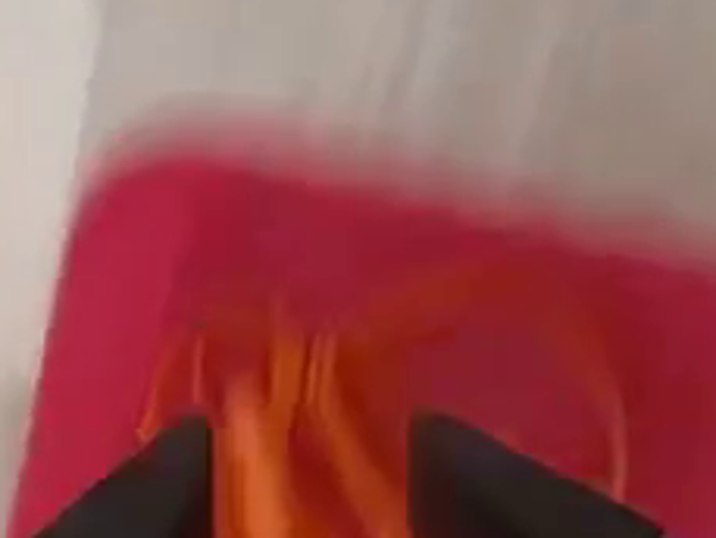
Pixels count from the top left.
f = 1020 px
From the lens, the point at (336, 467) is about 8.6 inches away.
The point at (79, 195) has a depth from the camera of 8.5 inches.
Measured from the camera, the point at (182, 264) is 8.5 inches away.
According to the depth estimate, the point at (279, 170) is 8.5 inches from the camera.
